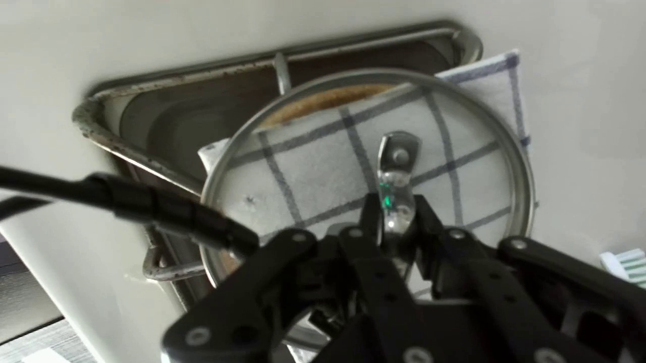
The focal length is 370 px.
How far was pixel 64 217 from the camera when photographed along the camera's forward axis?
0.23m

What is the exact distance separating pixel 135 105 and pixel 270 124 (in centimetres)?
9.7

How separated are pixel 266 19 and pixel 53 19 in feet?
0.33

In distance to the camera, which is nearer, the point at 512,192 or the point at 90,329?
the point at 512,192

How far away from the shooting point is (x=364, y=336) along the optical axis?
0.08m

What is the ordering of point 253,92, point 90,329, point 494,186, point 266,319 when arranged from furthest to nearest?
1. point 90,329
2. point 253,92
3. point 494,186
4. point 266,319

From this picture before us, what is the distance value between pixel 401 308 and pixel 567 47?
21.5 centimetres

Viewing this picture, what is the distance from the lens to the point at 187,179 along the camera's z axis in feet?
0.63

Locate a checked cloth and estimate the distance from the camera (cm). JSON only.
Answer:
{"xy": [496, 83], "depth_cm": 16.0}

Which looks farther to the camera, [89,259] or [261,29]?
[89,259]

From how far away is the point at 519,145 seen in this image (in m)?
0.17

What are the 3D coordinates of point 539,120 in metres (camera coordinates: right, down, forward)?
(0.140, -0.041, 0.242)

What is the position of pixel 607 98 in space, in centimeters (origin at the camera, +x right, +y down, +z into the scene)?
(18.3, -5.5, 24.0)

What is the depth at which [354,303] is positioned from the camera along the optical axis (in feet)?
0.35

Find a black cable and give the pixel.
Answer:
[151,203]

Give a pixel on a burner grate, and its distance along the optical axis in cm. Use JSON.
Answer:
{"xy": [187, 77], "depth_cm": 19.7}

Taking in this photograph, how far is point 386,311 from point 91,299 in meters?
0.26

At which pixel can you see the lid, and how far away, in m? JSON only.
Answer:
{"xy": [323, 177], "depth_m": 0.168}

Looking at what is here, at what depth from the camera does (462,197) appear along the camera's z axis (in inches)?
7.30

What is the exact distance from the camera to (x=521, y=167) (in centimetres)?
17.9

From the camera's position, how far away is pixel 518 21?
0.21 metres
